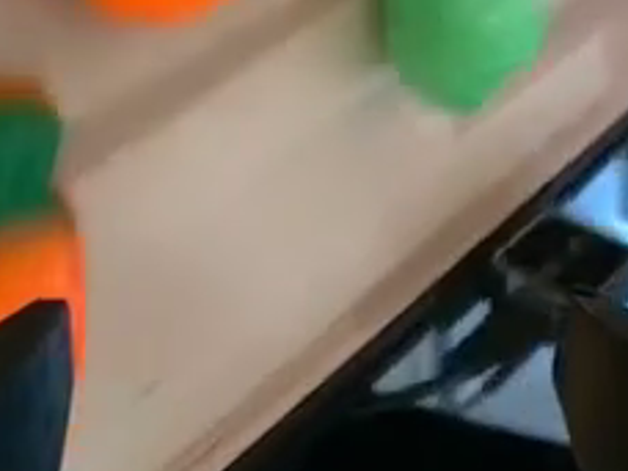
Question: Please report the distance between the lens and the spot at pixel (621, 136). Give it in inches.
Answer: Roughly 16.8 inches

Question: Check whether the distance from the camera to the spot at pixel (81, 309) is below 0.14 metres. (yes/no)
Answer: No

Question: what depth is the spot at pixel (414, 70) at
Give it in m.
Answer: Roughly 0.268 metres

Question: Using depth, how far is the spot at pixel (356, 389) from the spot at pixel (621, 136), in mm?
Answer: Roughly 188 millimetres

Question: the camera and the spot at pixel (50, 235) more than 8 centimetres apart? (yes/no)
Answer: Yes

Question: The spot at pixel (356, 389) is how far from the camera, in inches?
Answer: Roughly 13.2 inches

